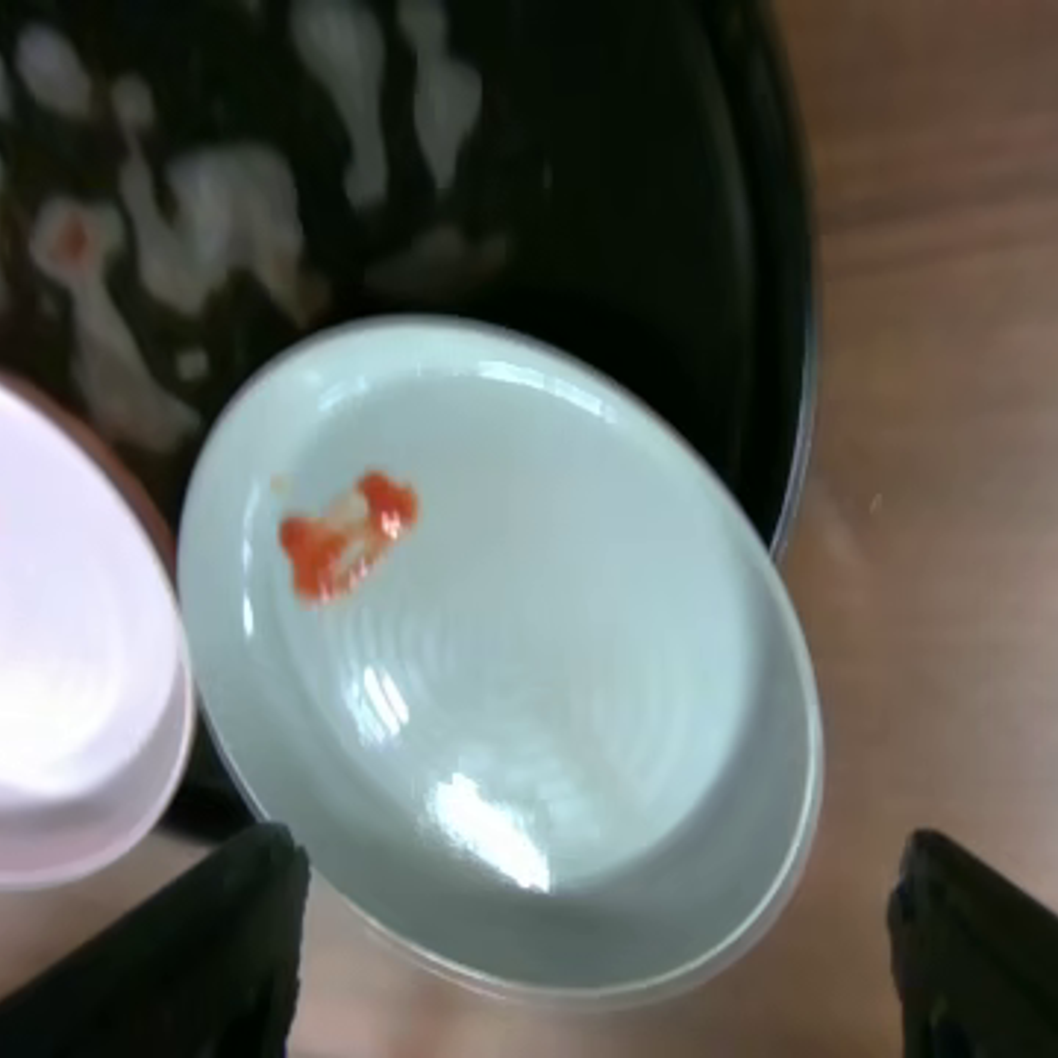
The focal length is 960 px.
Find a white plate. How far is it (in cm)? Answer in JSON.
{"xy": [518, 724], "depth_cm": 27.5}
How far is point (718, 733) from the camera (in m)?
0.250
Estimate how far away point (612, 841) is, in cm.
27.9
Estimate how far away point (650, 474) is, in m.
0.227
